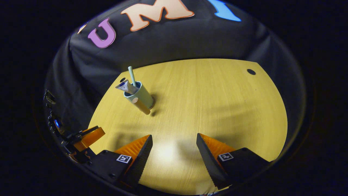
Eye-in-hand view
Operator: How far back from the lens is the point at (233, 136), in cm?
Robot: 21
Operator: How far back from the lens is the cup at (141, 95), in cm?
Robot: 31
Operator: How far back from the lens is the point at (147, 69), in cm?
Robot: 61
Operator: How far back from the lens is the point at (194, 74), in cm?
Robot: 44
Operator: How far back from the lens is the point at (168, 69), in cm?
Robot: 53
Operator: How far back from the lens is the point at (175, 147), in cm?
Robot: 25
